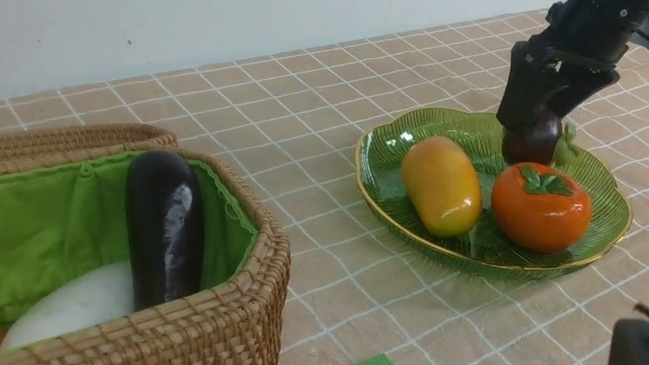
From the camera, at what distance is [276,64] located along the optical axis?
35.10 inches

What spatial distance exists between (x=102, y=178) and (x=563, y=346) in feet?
1.166

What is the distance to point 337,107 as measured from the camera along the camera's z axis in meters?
0.818

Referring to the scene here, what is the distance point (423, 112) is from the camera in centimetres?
74.8

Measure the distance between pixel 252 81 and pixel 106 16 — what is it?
6.58 inches

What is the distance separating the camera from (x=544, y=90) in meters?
0.608

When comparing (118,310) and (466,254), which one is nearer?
(118,310)

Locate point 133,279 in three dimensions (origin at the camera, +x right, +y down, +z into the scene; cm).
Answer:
(-11.1, 5.7, 44.2)

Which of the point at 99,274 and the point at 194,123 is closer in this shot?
the point at 99,274

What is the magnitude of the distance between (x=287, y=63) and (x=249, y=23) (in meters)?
0.067

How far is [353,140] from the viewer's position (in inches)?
29.97

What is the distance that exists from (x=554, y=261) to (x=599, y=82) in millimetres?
156

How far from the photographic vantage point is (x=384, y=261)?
0.607 m

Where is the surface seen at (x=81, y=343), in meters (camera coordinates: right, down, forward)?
(-0.108, 0.072, 0.341)

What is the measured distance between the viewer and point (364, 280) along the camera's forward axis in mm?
583

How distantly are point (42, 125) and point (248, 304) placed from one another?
0.422 meters

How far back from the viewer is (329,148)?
744mm

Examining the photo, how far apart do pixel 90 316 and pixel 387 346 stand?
0.211 metres

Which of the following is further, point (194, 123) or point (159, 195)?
point (194, 123)

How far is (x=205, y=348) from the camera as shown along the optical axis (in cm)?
37.1

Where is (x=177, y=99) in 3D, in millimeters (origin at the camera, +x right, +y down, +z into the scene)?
(-154, -87, 791)
